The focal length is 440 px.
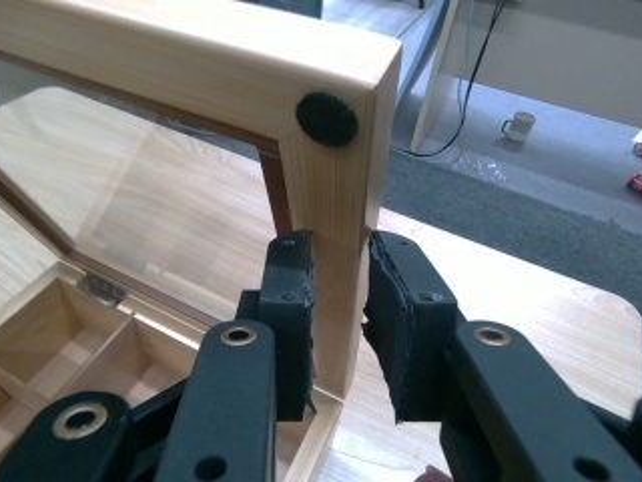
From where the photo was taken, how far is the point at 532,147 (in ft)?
6.06

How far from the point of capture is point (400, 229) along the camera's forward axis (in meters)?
0.47

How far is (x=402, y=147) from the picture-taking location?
175.6 centimetres

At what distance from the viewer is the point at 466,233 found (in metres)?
1.45

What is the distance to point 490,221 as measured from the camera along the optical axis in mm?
1499

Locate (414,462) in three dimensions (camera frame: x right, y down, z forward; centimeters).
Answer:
(6.5, 15.5, 30.7)

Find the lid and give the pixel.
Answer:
[338,159]

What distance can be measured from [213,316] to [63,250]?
0.412 feet

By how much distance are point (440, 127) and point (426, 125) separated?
0.685ft

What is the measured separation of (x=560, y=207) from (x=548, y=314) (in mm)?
1353

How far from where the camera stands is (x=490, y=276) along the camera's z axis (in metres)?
0.44

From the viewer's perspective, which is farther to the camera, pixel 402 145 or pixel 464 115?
pixel 464 115

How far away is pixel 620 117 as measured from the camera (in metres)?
1.37

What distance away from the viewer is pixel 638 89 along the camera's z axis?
4.285 feet

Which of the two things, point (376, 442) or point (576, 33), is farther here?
point (576, 33)

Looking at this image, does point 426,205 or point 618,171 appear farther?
point 618,171

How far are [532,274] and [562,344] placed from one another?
8.0 cm

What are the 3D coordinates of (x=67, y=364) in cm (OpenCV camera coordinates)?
(-19.6, 9.5, 32.7)
